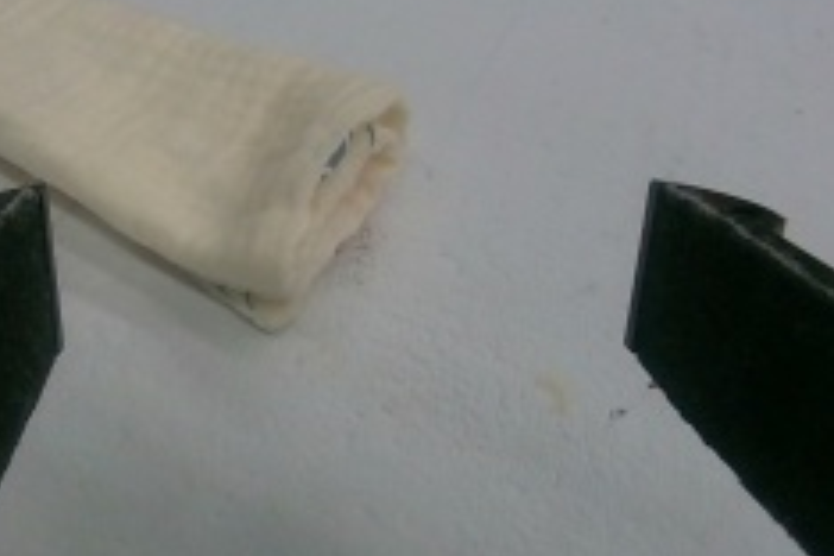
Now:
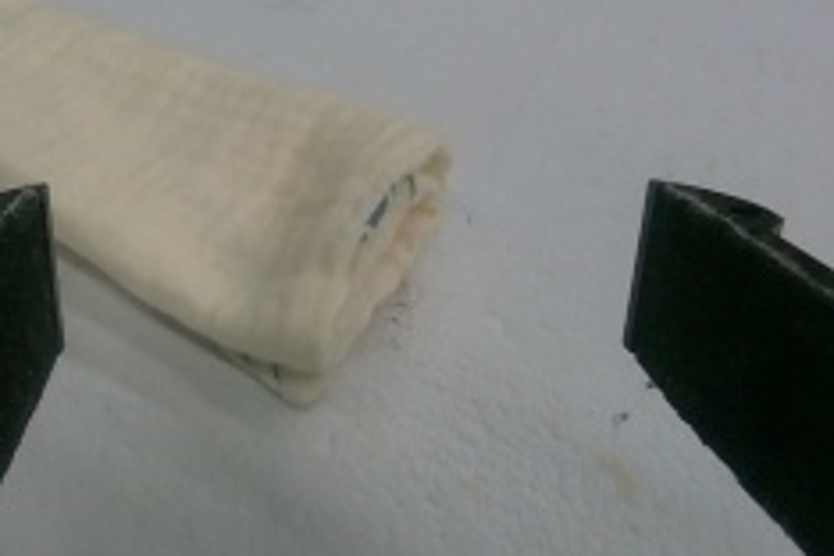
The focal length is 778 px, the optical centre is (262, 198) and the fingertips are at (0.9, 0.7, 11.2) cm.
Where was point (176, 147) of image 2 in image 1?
[159, 103]
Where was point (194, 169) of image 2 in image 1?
[175, 122]
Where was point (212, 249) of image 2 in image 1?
[190, 192]
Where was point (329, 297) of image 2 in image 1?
[292, 226]
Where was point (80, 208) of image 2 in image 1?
[70, 154]
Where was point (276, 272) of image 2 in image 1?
[246, 210]
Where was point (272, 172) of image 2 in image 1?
[246, 125]
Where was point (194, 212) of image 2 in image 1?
[174, 159]
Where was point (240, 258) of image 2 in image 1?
[216, 201]
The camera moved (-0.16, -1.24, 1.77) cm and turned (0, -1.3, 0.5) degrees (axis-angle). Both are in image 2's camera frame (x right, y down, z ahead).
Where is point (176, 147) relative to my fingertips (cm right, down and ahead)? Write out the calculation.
In image 1: (159, 103)
Lens distortion: small
Without the rotation = (159, 103) rotated by (0, 1.3, -0.5) degrees = (176, 104)
Disparity in y = 104 - 147 = -43 px
Pixels from centre = 104 - 198 = -94 px
Depth = (focal length · move down - pixels from centre · move ahead) / disparity = (778 · (-1.24) - (-94) · 1.77) / (-43) = (-964.72 - (-166.38)) / (-43) = -798.34 / (-43) = 18.6 cm
Right of the camera = (x - centre x) · depth / focal length = (176 - 262) · 18.6 / 778 = -2.1 cm
Down from the camera = (y - centre y) · depth / focal length = (147 - 198) · 18.6 / 778 = -1.2 cm
From the fingertips = (right, down, depth) - fingertips = (-2.1, -1.2, 18.6) - (0.9, 0.7, 11.2) = (-3.0, -1.9, 7.4) cm
If I closed now, would that point be between the fingertips? no
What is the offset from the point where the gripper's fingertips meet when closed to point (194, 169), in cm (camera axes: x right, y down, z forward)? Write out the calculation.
In image 1: (175, 122)
Lens distortion: small
Without the rotation = (175, 122) rotated by (0, 1.3, -0.5) degrees = (192, 123)
Disparity in y = 123 - 169 = -46 px
Pixels from centre = 123 - 198 = -75 px
Depth = (focal length · move down - pixels from centre · move ahead) / disparity = (778 · (-1.24) - (-75) · 1.77) / (-46) = (-964.72 - (-132.75)) / (-46) = -831.97 / (-46) = 18.1 cm
Right of the camera = (x - centre x) · depth / focal length = (194 - 262) · 18.1 / 778 = -1.6 cm
Down from the camera = (y - centre y) · depth / focal length = (169 - 198) · 18.1 / 778 = -0.7 cm
From the fingertips = (right, down, depth) - fingertips = (-1.6, -0.7, 18.1) - (0.9, 0.7, 11.2) = (-2.5, -1.4, 6.9) cm
If I closed now, would that point be between the fingertips? no
